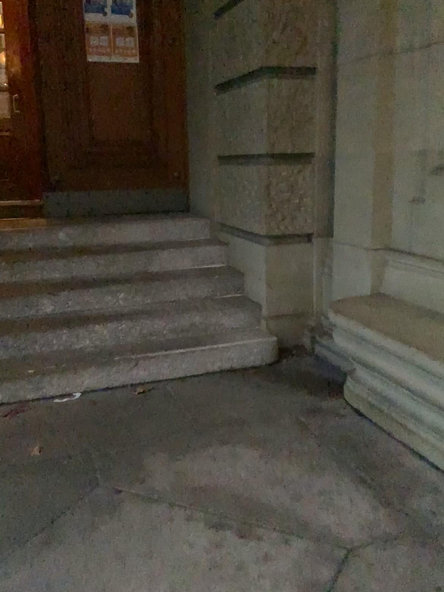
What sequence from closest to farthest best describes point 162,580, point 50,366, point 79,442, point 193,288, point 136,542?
point 162,580
point 136,542
point 79,442
point 50,366
point 193,288

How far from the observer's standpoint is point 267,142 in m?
3.71

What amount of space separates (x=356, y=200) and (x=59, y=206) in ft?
8.52

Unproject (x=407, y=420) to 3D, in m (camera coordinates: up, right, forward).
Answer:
(-0.53, 0.80, 2.64)

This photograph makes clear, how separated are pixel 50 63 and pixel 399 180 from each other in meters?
3.01

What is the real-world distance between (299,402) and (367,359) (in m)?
0.47

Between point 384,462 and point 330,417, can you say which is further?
point 330,417

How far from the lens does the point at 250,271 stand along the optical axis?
412 cm

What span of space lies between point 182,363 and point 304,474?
130 centimetres

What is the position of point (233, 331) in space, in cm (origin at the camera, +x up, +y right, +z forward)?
(-22, 7, 382)

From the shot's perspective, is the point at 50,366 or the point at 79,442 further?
the point at 50,366

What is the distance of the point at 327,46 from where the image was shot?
3654mm

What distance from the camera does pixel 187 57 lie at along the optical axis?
15.9 ft

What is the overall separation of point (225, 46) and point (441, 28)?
1.69 m

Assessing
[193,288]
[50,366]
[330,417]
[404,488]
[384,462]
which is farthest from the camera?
[193,288]

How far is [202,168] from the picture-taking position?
194 inches

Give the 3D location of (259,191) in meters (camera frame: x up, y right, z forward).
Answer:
(0.67, 0.24, 3.85)

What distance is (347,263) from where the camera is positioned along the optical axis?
3.55m

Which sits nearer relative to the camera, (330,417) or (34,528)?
(34,528)

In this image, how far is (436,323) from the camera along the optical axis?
2.70 m

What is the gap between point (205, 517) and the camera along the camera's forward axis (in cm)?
215

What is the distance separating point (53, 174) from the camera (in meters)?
4.86

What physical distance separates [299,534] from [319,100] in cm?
263
